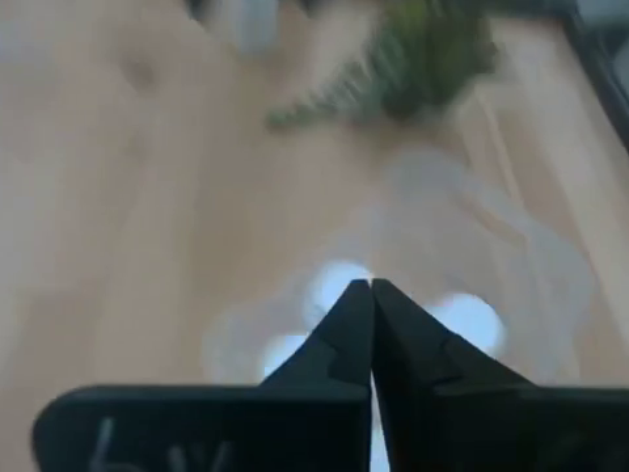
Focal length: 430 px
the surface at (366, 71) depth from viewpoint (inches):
14.5
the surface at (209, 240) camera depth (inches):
12.2
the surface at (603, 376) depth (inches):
11.8
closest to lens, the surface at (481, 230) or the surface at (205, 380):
surface at (205, 380)
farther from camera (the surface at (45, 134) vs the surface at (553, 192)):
surface at (553, 192)
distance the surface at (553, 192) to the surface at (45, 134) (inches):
17.3
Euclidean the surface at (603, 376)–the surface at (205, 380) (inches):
11.0
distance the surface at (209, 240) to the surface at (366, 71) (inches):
7.8
